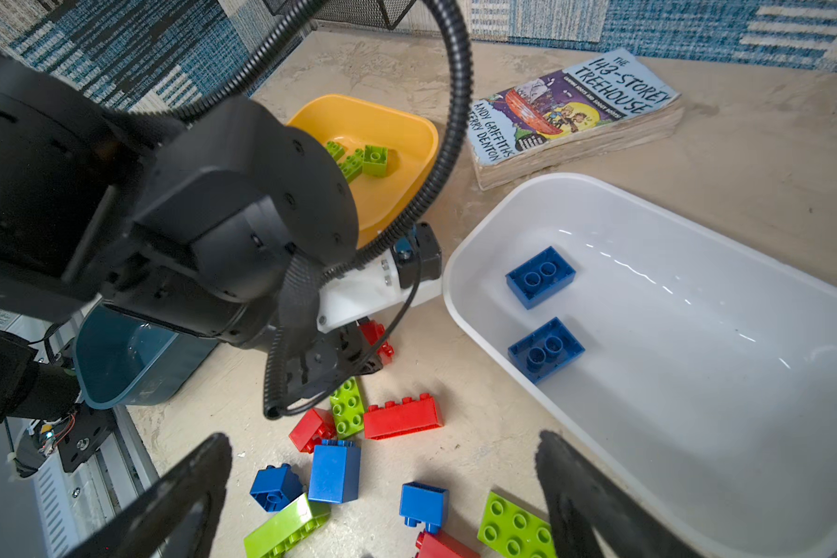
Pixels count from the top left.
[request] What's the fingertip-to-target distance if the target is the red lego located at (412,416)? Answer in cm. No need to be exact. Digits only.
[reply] 19
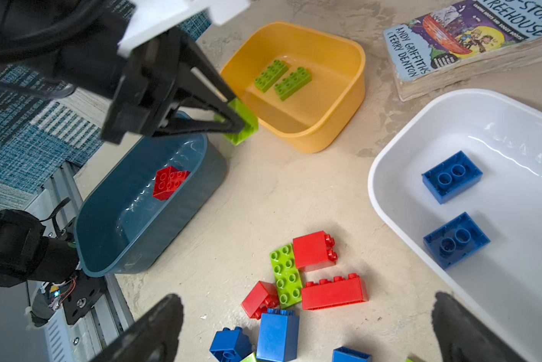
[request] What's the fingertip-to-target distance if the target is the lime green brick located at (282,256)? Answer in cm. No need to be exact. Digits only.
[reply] 24
